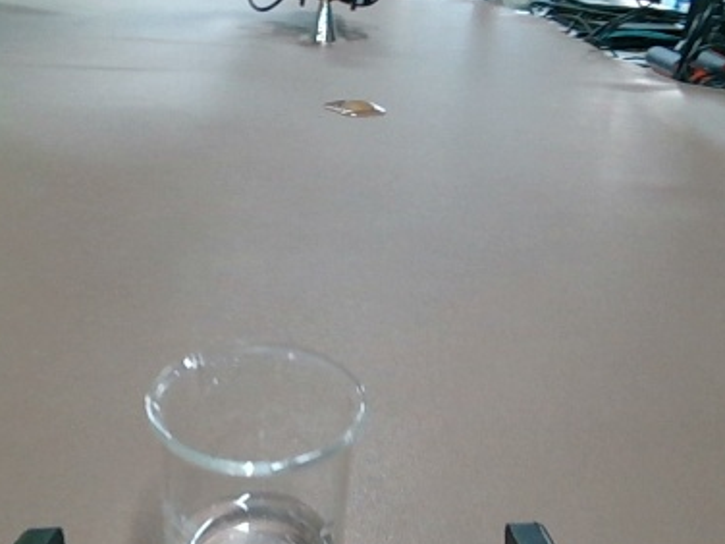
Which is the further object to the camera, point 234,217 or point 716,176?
point 716,176

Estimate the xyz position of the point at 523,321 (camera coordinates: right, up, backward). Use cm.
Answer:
(7.3, -2.2, -34.2)

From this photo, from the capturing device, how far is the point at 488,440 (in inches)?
10.25

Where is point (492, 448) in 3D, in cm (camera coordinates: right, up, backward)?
(4.4, -6.0, -25.7)

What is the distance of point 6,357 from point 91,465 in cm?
7.6

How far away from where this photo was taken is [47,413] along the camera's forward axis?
25.4cm

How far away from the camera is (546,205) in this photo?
484 millimetres

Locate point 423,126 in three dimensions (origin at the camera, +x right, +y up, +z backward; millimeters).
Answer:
(53, 127, -653)

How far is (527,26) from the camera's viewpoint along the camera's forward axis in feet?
4.560

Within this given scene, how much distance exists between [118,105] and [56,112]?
55 millimetres

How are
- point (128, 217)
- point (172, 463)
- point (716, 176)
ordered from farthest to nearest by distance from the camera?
1. point (716, 176)
2. point (128, 217)
3. point (172, 463)

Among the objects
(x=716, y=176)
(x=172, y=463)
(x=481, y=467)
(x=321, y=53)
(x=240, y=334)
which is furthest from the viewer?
(x=321, y=53)

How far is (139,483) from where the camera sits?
0.748 ft

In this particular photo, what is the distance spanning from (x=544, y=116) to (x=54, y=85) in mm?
467

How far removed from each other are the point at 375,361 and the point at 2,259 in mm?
193

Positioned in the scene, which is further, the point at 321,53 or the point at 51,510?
the point at 321,53

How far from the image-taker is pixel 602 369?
30.9 cm

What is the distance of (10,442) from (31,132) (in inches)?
14.78

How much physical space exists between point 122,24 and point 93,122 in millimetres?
568

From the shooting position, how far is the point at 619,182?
54.3 centimetres

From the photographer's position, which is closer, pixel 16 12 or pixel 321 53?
pixel 321 53

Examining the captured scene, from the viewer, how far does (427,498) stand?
232mm

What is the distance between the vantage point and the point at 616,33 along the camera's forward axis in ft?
4.204
